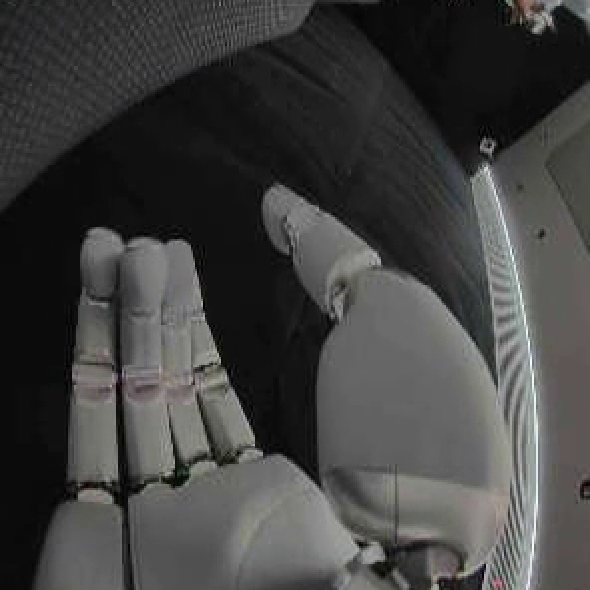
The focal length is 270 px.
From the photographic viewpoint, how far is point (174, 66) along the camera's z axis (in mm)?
266

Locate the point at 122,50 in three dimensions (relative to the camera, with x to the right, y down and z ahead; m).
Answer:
(-0.150, -0.181, 0.172)

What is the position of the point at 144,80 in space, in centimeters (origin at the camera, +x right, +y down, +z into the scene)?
(-16.1, -19.4, 23.2)

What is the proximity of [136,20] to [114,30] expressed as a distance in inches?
0.97

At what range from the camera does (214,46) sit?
12.44 inches

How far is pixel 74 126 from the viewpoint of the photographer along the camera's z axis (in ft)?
0.57

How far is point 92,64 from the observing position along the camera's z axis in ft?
0.49

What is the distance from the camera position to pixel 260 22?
0.38 m

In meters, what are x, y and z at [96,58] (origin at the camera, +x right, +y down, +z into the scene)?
(-0.159, -0.161, 0.150)

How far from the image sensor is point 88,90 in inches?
6.46

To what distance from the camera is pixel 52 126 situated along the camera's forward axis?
148 millimetres

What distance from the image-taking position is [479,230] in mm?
2038

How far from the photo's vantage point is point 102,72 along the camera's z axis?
0.17 metres
